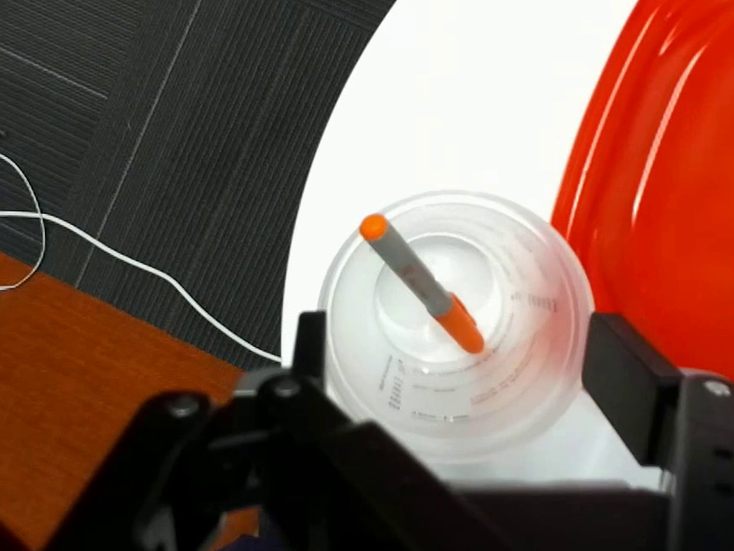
Relative to the camera, the orange marker at (417, 273) sits at a depth of 228 millimetres.
Comparing how far the spot at (369, 249) and the spot at (573, 467) are from the camera, the nearer is the spot at (369, 249).
The real-world distance between the spot at (369, 249) and the orange marker at (417, 273) is approximately 20 millimetres.
In terms of distance to the camera, between the spot at (531, 340) and the spot at (38, 72) the larger belongs to the spot at (38, 72).
By my estimate, the spot at (687, 20) is 297 millimetres from the camera.
The spot at (138, 119) has a depth from the camera of 1076 millimetres.
The spot at (425, 458) appears at a camera distance of 223 millimetres.
